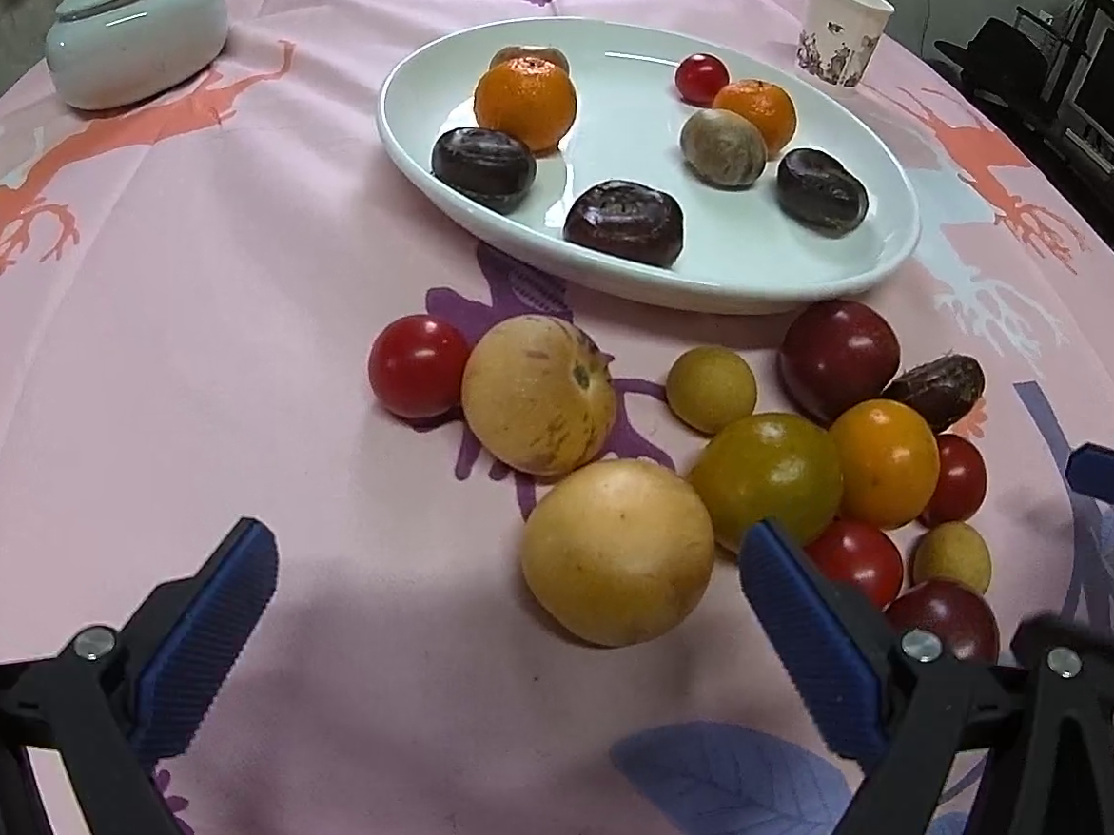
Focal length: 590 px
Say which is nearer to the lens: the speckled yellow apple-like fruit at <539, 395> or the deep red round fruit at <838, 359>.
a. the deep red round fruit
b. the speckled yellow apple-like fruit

b

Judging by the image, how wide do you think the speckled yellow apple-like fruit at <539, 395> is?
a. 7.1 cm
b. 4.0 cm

b

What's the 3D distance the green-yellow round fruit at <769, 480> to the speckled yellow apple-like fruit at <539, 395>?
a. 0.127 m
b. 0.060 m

b

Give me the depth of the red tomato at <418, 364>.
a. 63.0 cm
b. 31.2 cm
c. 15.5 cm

c

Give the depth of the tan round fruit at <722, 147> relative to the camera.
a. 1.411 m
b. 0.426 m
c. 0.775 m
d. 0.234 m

d

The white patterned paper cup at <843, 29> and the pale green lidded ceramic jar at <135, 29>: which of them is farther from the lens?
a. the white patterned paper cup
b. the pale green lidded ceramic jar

a

